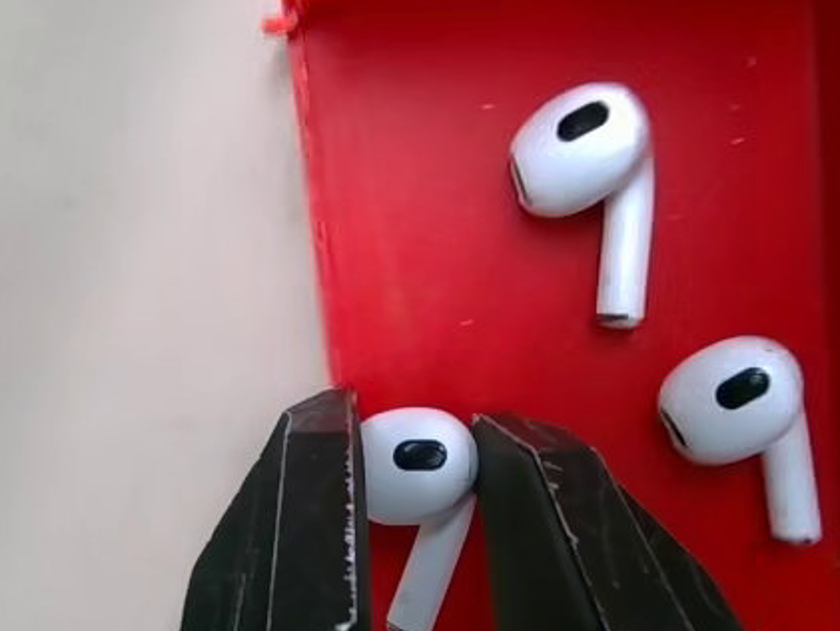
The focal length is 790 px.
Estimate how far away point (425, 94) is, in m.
0.104
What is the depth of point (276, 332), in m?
0.107
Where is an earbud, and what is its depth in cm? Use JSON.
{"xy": [729, 402], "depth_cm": 9.3}
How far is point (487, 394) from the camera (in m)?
0.106
